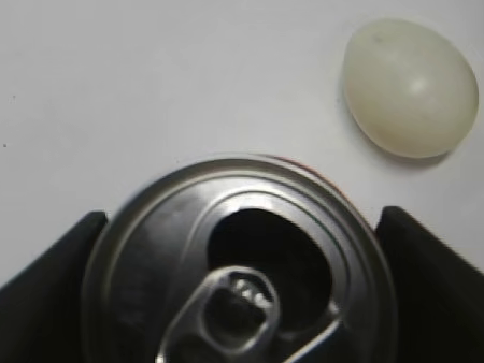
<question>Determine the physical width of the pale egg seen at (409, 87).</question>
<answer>46 mm</answer>
